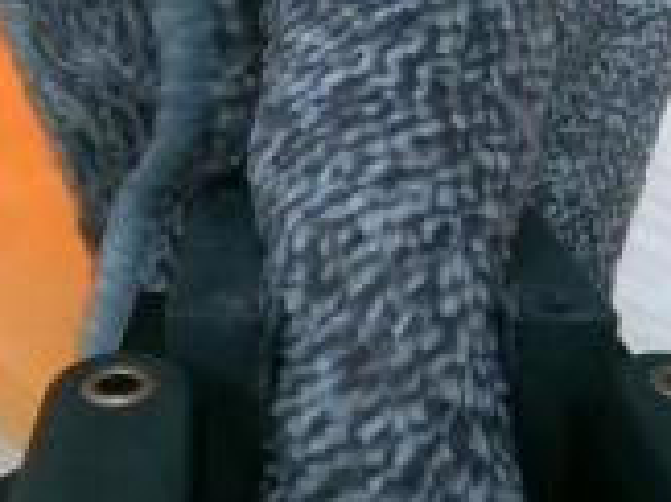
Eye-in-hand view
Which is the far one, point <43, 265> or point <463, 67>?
Of the two, point <43, 265> and point <463, 67>, the farther is point <43, 265>.
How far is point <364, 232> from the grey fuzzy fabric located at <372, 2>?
Taking depth into account, point <364, 232> and the grey fuzzy fabric located at <372, 2> are 2.0 centimetres apart.
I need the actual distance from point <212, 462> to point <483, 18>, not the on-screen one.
The segment joining point <212, 462> and point <483, 18> has a length of 4.5 centimetres.
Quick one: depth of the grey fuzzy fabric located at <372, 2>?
The distance between the lens and the grey fuzzy fabric located at <372, 2> is 7.8 centimetres.
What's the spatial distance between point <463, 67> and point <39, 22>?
From point <463, 67> to point <39, 22> it is 4.6 centimetres.
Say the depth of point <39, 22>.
From the viewpoint of this photo, point <39, 22> is 9.3 centimetres away.
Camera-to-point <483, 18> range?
Point <483, 18> is at a depth of 7.8 centimetres.
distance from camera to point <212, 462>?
The estimated depth of point <212, 462> from the camera is 7.5 centimetres.
